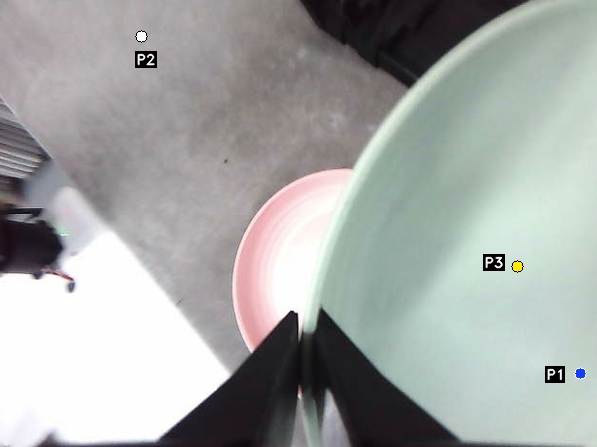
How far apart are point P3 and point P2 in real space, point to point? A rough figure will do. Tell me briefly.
About 0.51m apart.
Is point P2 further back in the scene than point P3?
yes
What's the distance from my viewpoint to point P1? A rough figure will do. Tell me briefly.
Roughly 0.18m.
